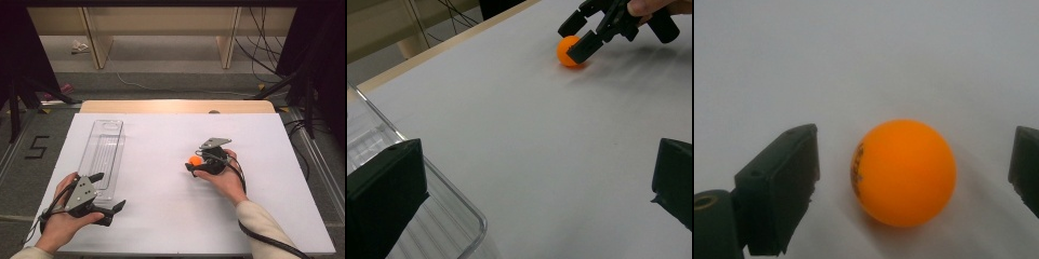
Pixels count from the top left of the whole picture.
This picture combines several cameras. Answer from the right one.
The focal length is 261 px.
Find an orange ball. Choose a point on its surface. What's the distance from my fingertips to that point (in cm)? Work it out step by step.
Where the fingertips would meet: at (910, 136), depth ≈ 11.2 cm
Orange ball: at (904, 171), depth ≈ 8.6 cm
Forward = object depth - fingertip depth = 8.6 - 11.2 = -2.6 cm
Right of the fingertips ≈ -0.4 cm
Down from the fingertips ≈ 1.0 cm
Straight-line distance = √(forward² + right² + down²) = √((-2.6)² + (-0.4)² + 1.0²) = 2.8 cm
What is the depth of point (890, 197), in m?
0.087
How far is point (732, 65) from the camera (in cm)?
16.5
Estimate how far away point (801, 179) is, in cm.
7.6
